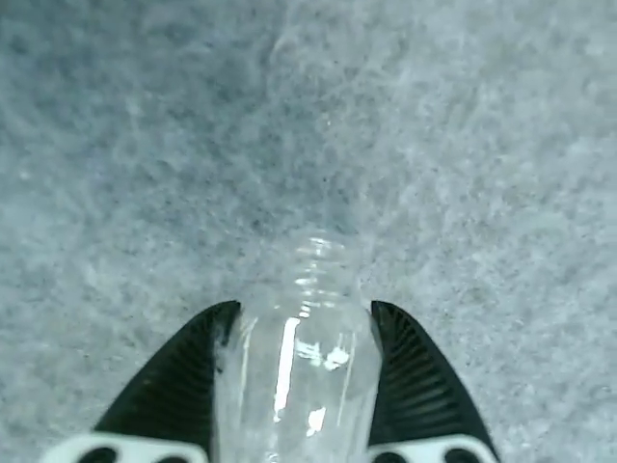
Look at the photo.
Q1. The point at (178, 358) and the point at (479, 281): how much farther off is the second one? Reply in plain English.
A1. By about 55 mm.

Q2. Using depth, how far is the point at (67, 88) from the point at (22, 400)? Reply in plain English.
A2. Somewhere around 103 mm.

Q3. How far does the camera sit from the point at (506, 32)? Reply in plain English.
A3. The camera is 130 mm from the point at (506, 32).

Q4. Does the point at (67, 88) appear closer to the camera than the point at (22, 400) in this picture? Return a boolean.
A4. True

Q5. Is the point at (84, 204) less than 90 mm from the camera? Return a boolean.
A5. False

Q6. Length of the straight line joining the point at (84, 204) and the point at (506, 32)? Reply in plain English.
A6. roughly 136 mm

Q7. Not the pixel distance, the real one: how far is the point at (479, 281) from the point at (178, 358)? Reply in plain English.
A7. approx 103 mm

